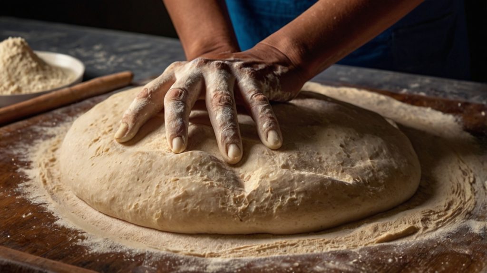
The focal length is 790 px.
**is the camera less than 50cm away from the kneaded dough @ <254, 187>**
no

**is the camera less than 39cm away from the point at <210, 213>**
no

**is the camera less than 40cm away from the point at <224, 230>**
no

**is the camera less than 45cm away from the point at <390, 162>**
no

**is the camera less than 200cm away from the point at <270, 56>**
yes

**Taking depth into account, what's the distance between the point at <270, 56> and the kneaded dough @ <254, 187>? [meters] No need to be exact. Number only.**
0.18

